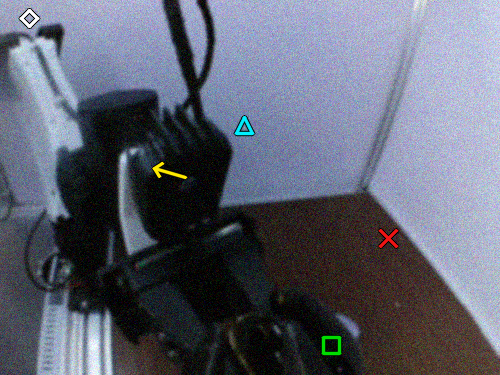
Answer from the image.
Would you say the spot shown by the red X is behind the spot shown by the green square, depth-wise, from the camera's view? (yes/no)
Yes
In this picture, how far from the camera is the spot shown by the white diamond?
13.9 inches
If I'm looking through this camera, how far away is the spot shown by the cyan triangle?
25.4 inches
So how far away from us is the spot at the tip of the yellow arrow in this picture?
3.4 inches
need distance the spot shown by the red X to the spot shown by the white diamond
36.7 inches
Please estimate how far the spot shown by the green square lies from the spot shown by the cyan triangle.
23.1 inches
